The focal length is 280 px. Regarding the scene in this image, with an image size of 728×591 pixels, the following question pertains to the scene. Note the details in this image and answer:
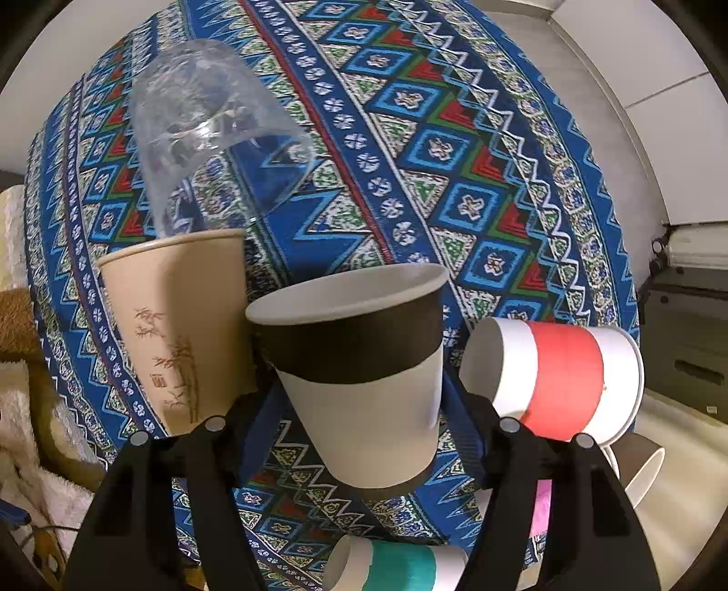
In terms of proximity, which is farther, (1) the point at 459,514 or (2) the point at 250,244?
(1) the point at 459,514

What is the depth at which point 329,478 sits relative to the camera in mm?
123

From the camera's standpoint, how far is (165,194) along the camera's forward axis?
0.102 metres

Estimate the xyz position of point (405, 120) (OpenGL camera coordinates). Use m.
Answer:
(0.021, 0.083, -0.107)

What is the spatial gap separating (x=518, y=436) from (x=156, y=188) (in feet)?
0.583

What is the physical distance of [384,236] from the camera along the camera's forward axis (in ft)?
0.369

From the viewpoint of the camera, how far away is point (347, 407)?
81mm

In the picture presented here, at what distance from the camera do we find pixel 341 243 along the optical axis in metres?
0.112

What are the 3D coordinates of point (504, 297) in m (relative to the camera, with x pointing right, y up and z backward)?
(0.068, 0.002, -0.119)

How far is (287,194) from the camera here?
0.108 meters

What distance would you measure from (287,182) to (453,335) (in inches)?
3.87

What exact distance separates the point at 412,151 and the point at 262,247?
0.253 ft

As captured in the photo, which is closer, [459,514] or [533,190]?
[533,190]

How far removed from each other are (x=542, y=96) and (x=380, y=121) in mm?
111

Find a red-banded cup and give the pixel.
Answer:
(559, 377)

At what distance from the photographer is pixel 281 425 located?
119 mm

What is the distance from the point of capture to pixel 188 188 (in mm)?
103

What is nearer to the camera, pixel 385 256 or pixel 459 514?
pixel 385 256
